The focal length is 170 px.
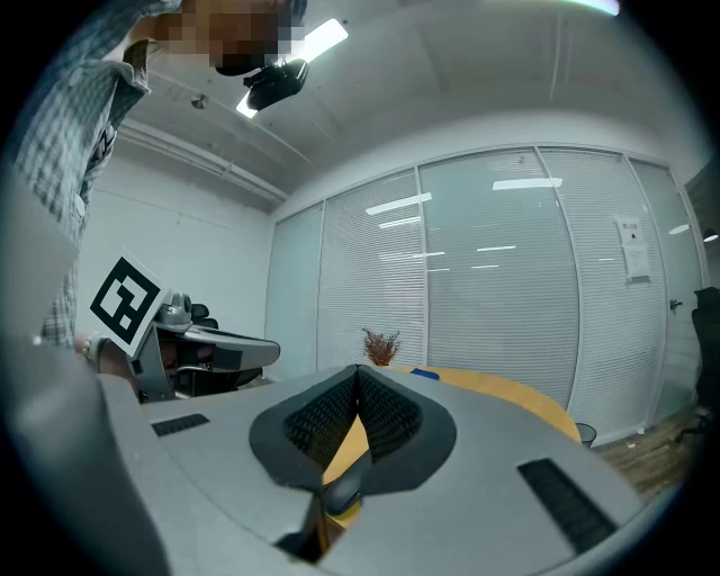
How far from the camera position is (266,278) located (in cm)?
232.7

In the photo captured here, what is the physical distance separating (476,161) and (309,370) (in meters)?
2.476

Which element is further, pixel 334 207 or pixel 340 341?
pixel 334 207

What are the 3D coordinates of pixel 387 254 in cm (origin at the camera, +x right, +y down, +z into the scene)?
(21.8, -24.5, 134.8)

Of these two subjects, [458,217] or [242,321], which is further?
[242,321]

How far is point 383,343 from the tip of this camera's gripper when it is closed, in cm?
73.9

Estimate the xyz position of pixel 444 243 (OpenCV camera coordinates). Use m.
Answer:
(0.600, -0.296, 1.118)

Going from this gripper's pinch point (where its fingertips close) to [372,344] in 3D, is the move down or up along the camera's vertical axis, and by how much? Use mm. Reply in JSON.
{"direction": "down", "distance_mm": 245}

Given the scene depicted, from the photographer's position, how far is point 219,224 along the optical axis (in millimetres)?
1886

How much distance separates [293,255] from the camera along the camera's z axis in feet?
6.614

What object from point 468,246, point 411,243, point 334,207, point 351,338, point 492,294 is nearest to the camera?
point 492,294

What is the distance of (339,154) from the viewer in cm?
182.7

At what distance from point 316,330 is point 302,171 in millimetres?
2273

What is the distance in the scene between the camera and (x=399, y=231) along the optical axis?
4.303ft

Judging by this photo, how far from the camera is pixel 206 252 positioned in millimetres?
1754

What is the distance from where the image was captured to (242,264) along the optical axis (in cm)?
210.1

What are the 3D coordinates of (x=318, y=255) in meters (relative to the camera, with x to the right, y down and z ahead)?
(-0.443, -0.311, 1.762)

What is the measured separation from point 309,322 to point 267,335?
37.51 inches

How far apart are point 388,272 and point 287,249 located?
57.53 inches

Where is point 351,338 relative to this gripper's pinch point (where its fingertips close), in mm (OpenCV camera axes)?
(-71, 407, 1325)

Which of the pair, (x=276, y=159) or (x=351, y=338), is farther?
(x=276, y=159)

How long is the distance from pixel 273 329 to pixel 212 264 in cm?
119.9

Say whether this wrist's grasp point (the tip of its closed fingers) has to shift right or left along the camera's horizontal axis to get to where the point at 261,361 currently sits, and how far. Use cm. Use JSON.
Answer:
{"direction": "left", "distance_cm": 9.2}

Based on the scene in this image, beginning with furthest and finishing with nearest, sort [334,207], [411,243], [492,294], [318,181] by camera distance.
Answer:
[318,181] > [334,207] > [411,243] > [492,294]

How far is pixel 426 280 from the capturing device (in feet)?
3.801

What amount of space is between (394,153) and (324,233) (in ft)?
3.587

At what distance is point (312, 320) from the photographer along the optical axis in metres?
1.708
